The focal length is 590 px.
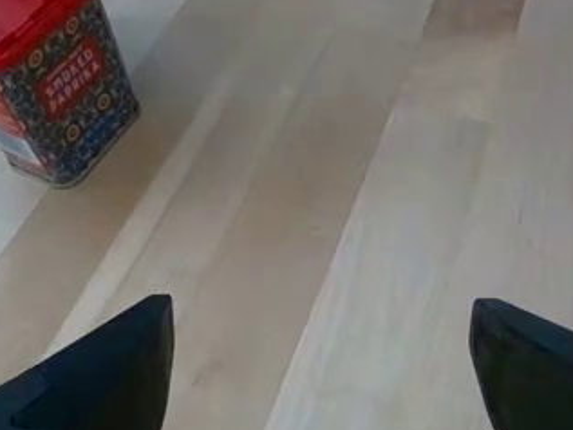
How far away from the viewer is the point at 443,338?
0.227 meters

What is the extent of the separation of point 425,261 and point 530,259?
0.139 feet

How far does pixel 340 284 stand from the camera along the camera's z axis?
9.54 inches

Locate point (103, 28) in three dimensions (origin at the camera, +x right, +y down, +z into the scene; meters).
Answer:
(-0.082, -0.084, 0.259)

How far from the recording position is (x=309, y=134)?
0.289 metres

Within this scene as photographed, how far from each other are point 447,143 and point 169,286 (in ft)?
0.476

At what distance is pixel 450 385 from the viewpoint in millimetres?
217

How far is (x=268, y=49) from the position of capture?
325mm

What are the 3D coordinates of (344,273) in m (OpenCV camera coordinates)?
(0.024, 0.024, 0.245)

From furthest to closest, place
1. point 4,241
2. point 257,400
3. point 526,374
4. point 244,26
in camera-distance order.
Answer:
1. point 244,26
2. point 4,241
3. point 257,400
4. point 526,374

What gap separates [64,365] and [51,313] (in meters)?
0.183

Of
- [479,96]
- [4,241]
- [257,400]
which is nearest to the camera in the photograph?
[257,400]

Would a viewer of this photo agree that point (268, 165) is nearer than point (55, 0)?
No

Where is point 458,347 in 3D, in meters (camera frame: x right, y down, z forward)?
(0.065, 0.050, 0.225)

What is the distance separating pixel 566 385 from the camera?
3.09 inches

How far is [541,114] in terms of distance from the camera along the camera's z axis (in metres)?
0.288

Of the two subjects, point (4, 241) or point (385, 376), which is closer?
point (385, 376)

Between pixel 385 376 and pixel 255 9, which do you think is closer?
pixel 385 376

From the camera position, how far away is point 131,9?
353mm

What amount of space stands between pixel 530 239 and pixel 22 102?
218mm

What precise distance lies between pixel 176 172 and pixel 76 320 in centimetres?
8.4

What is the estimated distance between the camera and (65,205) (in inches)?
10.73

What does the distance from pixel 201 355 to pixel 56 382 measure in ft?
0.534
